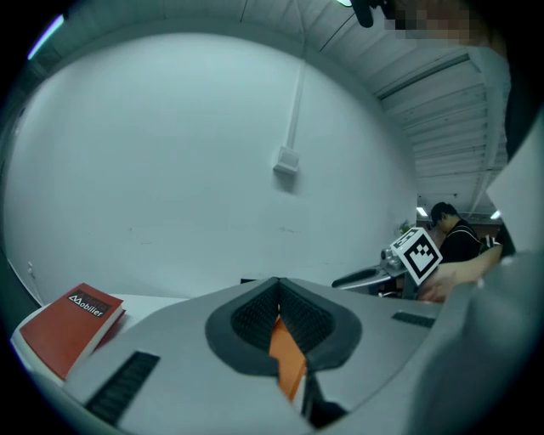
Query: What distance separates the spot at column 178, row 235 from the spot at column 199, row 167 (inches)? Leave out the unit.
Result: 9.6
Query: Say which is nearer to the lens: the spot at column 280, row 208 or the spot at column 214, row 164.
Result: spot at column 214, row 164
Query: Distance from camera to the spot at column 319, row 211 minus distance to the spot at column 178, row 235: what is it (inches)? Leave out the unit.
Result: 7.5
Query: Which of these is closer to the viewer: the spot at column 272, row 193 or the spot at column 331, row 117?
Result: spot at column 272, row 193
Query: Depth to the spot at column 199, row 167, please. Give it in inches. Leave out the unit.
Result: 15.4
